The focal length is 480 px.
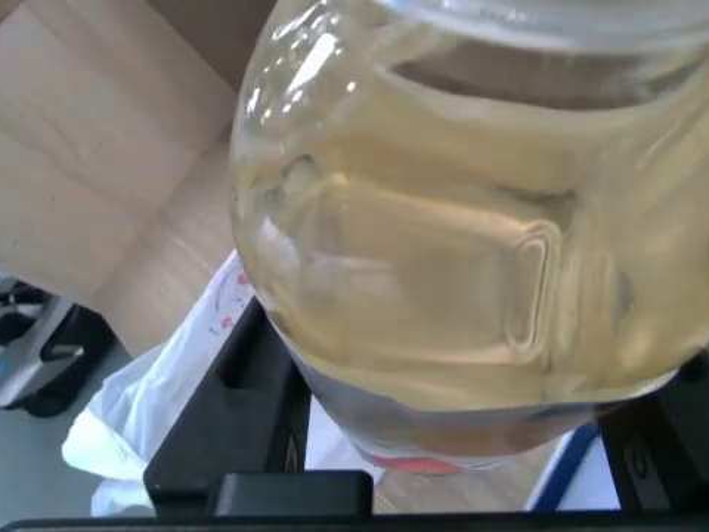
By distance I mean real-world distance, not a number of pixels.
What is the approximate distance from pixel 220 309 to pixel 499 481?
0.805 feet

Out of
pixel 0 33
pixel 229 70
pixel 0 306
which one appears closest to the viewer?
pixel 0 33

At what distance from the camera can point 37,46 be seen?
0.523 metres

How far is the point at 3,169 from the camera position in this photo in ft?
1.797

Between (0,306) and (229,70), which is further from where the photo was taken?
(0,306)

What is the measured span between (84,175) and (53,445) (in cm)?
132.3

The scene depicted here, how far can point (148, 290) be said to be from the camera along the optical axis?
60.0 centimetres

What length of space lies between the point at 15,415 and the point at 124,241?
4.828ft

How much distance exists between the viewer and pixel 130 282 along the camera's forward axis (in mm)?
628

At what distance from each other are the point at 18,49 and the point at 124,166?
0.152m

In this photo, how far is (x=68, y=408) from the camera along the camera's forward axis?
1.639m

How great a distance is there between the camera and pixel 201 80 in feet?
2.049

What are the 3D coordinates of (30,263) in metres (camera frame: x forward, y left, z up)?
(0.601, 0.380, 0.003)

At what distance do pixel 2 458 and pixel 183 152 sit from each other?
1552mm

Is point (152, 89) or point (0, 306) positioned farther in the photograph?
point (0, 306)

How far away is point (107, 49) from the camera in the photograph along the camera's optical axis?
1.820 feet

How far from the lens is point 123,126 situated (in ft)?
1.962

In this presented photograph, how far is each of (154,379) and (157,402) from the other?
0.73 inches

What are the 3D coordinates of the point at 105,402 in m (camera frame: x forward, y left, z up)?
(0.365, 0.179, -0.099)

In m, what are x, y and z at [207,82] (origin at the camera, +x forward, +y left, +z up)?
(0.629, 0.184, 0.234)

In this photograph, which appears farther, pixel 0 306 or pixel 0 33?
pixel 0 306

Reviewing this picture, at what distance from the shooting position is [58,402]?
5.350 ft

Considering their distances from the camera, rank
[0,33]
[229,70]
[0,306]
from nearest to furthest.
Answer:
[0,33], [229,70], [0,306]
